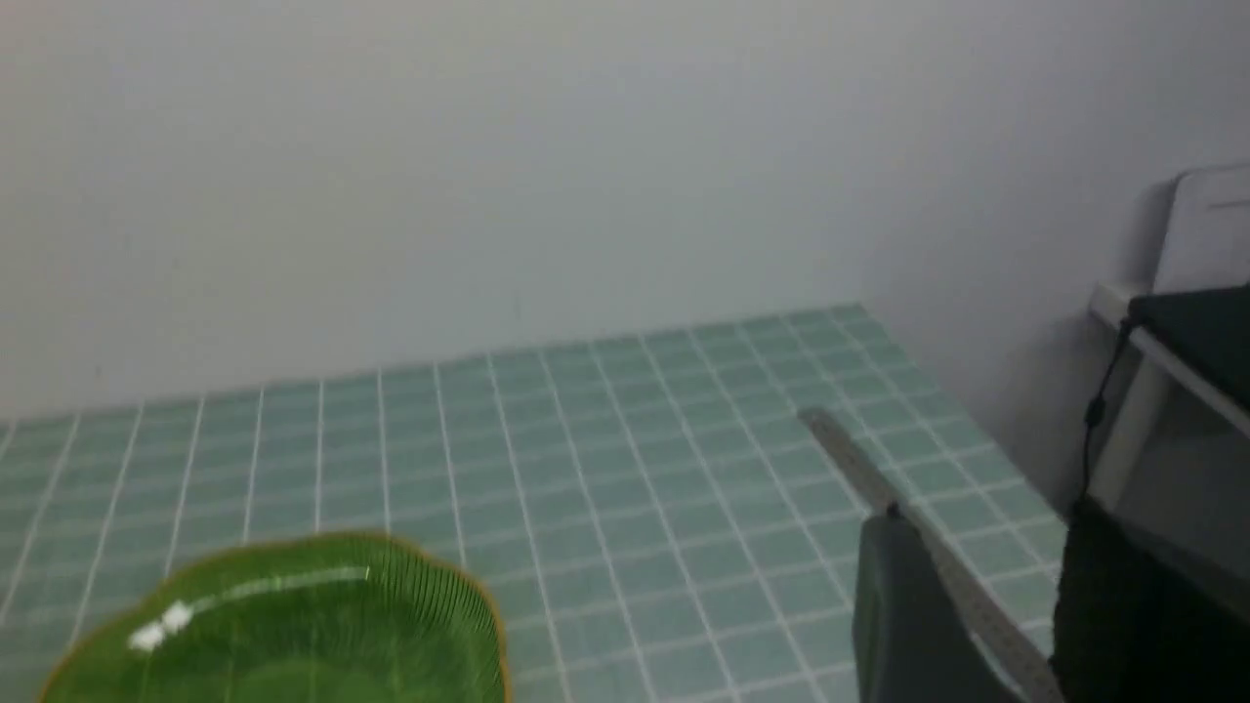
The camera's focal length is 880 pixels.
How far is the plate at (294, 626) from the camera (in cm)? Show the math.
Real span ≈ 21.3 cm
Edges: (118, 617), (499, 617)
Apparent span = 499 - 118 = 381 px
Depth = focal length · real span / apparent span = 880 · 21.3 / 381 = 49.2 cm
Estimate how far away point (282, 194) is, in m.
0.643
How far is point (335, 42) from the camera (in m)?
0.584
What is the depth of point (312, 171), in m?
0.637
